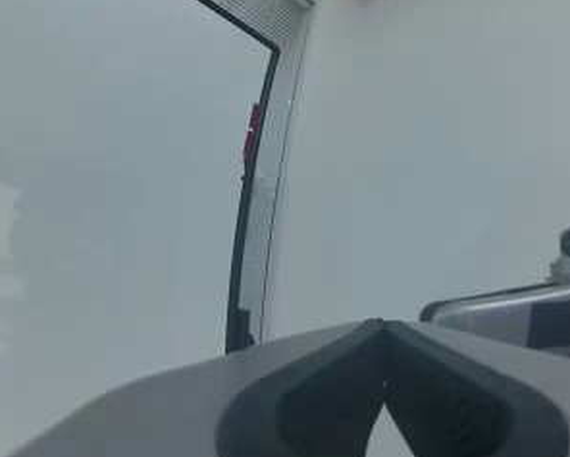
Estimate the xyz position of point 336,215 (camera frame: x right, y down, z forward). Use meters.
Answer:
(0.192, -0.050, 1.116)

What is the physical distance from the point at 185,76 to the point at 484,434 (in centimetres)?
60.7

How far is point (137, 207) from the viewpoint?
47.3cm

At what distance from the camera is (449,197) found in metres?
0.79

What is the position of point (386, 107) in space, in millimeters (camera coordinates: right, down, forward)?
(381, -479, 1028)

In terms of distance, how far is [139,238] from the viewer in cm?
47.4

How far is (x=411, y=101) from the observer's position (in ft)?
3.10

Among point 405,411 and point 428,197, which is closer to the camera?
point 405,411

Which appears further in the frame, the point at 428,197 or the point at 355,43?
the point at 355,43

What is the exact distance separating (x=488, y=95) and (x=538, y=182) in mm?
352

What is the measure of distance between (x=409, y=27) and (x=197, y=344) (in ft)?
4.45

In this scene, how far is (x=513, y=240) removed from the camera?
63.4cm

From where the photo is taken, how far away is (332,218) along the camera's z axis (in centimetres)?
110.6

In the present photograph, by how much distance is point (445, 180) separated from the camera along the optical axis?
0.81 meters

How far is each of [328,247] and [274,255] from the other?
8.79 inches

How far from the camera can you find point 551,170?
0.56m

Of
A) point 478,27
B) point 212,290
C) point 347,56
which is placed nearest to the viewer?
point 212,290
